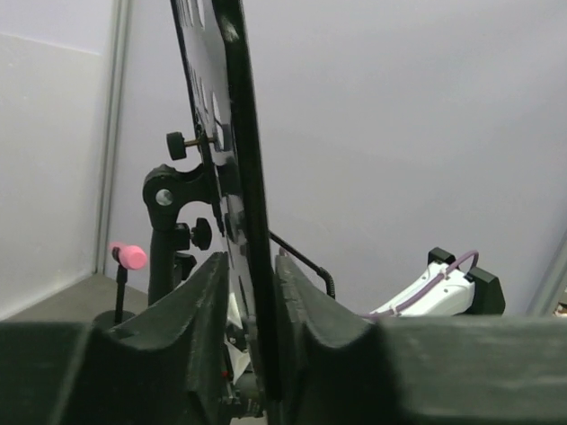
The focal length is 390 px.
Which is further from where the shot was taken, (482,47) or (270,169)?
(270,169)

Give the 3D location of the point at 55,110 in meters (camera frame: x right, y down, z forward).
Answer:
(-0.486, -0.218, 0.789)

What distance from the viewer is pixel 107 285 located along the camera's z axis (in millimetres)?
992

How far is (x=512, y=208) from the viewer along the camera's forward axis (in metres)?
0.753

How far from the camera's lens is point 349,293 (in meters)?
0.875

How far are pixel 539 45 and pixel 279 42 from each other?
459mm

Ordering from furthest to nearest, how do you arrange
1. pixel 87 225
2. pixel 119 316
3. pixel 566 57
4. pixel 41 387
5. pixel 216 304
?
pixel 87 225 > pixel 119 316 > pixel 566 57 > pixel 216 304 > pixel 41 387

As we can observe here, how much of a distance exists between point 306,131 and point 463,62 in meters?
0.309

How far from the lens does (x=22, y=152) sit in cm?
74.3

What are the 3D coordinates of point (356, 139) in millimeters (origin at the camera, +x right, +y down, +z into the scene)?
(145, -147, 798)

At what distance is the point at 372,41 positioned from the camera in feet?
2.462

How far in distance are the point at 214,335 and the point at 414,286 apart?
467mm

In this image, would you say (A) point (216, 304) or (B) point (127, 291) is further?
(B) point (127, 291)

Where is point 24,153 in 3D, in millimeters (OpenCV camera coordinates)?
(-525, -120, 746)

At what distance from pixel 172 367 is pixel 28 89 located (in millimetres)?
856

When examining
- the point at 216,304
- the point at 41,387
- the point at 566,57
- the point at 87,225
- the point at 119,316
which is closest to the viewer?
the point at 41,387

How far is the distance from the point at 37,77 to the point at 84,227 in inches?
15.40

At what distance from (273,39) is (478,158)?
0.463 metres

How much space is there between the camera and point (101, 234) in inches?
40.59

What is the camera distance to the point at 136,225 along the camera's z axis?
1005mm

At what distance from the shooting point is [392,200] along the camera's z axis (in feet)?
2.645

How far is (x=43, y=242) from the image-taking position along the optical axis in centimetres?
85.4
